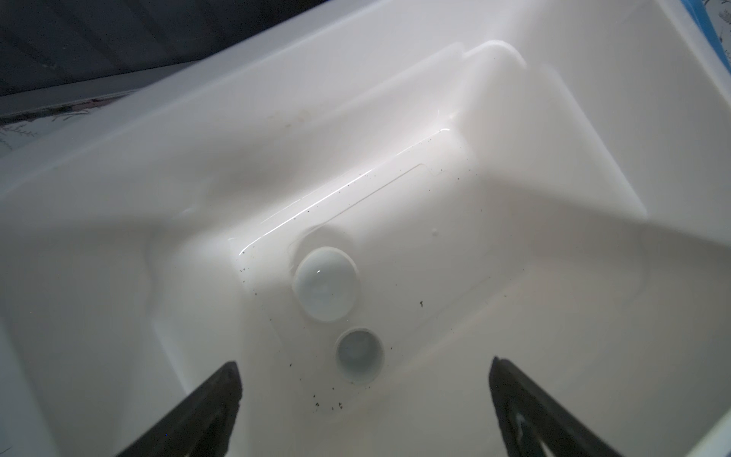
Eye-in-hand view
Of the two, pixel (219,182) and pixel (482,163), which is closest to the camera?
pixel (219,182)
